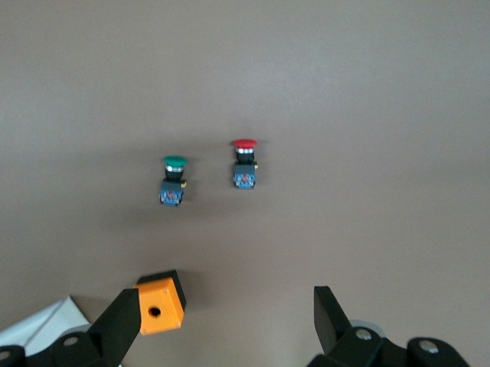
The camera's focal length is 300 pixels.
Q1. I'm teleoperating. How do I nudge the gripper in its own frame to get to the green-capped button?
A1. Left by 103 millimetres, up by 61 millimetres, forward by 323 millimetres

